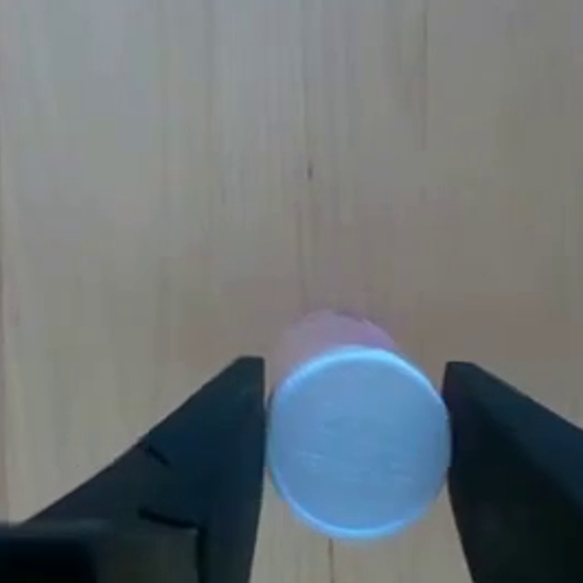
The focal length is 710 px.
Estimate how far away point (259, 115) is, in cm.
15.5
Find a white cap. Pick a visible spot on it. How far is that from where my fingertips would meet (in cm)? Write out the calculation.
Where the fingertips would meet: at (361, 396), depth ~ 11.0 cm
White cap: at (360, 421), depth ~ 10.4 cm
Ahead = object depth - fingertip depth = 10.4 - 11.0 = -0.6 cm
Right of the fingertips ~ -0.1 cm
Down from the fingertips ~ 0.3 cm
Straight-line distance = sqrt(ahead**2 + right**2 + down**2) = sqrt((-0.6)**2 + (-0.1)**2 + 0.3**2) = 0.7 cm
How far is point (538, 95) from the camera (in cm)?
15.5
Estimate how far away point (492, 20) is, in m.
0.154
